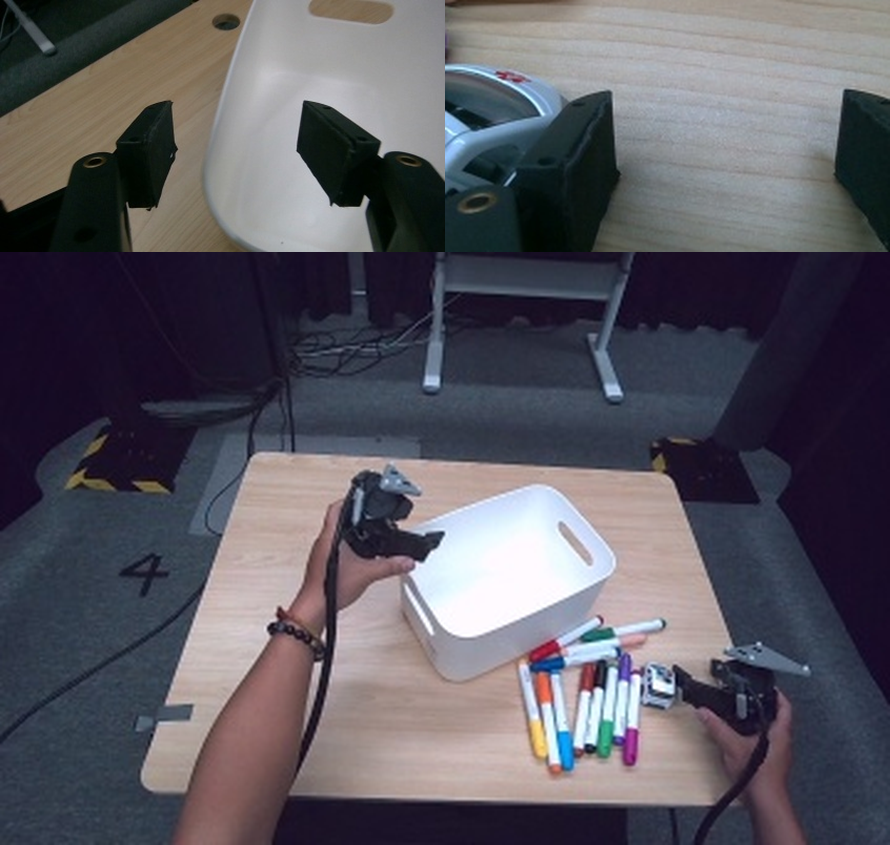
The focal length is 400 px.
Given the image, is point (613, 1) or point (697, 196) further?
point (613, 1)

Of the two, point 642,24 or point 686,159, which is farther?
point 642,24

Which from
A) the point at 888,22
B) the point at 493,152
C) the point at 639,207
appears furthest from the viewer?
the point at 888,22

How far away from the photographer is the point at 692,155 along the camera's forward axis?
11.1 centimetres

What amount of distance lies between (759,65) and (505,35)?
84 mm

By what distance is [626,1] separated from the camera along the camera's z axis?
5.39 inches

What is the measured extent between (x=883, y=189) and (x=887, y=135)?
1.0cm

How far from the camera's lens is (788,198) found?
0.342 ft

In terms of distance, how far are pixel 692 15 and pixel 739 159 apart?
0.054 metres

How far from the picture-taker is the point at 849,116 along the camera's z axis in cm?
8.4

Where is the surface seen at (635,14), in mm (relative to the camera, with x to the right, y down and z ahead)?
(-11, -39, 134)

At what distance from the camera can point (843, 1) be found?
0.132m

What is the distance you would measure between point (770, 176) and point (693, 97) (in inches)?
1.26

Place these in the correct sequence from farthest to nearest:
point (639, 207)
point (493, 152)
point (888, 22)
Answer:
point (888, 22)
point (639, 207)
point (493, 152)

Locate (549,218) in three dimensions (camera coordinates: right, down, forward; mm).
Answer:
(-18, 14, 63)

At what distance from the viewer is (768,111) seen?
0.378 ft

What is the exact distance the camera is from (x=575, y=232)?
0.213 feet

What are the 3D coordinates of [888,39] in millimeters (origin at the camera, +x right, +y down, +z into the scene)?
(73, -28, 124)

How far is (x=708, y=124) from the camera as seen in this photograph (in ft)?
0.376

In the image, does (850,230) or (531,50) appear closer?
(850,230)

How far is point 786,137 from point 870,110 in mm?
36

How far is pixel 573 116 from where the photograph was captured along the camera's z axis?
7.6 centimetres

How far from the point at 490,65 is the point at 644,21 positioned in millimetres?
51
